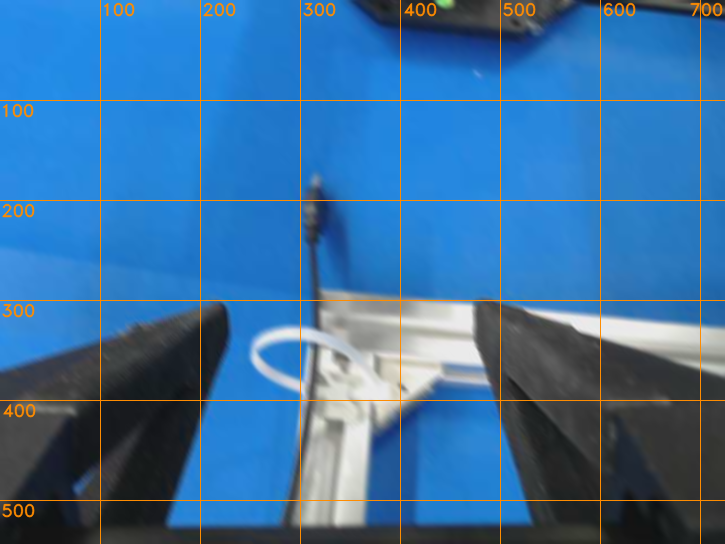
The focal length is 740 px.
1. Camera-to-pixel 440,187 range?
It's 393 mm away.
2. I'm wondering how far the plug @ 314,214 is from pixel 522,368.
That's roughly 232 mm.
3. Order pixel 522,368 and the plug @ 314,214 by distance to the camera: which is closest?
It looks like pixel 522,368 is nearer.
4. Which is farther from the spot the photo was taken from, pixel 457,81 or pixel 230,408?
That's pixel 457,81.
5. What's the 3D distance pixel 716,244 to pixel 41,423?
Approximately 380 mm.
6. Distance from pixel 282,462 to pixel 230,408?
It's about 34 mm.
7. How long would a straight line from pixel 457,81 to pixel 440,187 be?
Straight line: 80 mm.
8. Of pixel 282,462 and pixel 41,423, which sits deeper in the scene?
Pixel 282,462 is more distant.
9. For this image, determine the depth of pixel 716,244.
Approximately 387 mm.
